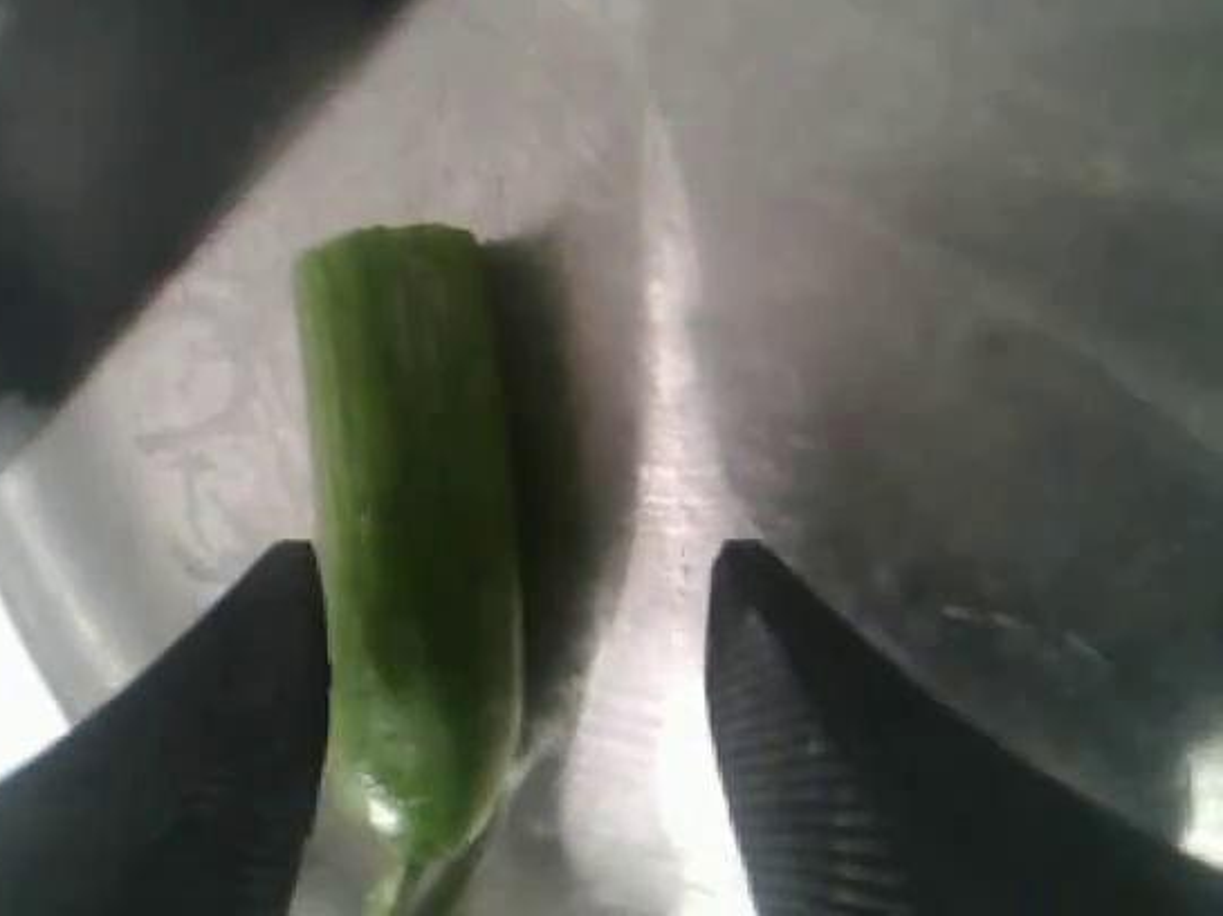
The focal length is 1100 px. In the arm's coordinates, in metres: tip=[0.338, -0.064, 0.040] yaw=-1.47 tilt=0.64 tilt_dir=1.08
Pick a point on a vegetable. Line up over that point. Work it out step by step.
Vegetable: at (411, 582)
Spot straight below the gripper: (624, 570)
Gap right in the picture ≈ -0.015 m
Gap up in the picture ≈ 0.002 m
Picture right, in the arm's axes = (cos(yaw), sin(yaw)) = (cos(-1.47), sin(-1.47)) = (0.101, -0.995)
Picture up, in the arm's axes = (-sin(yaw), cos(yaw)) = (0.995, 0.101)
Move = gap right × picture right + gap up × picture up = -0.015 × (0.101, -0.995) + 0.002 × (0.995, 0.101) = (0.000, 0.015) m
New position = tip + move = (0.338, -0.064) + (0.000, 0.015) = (0.338, -0.049) m
Length of the move = √(0.000² + 0.015²) = 0.015 m
Lined up already (within 0.02 m)? 0.015 < 0.02, so yes
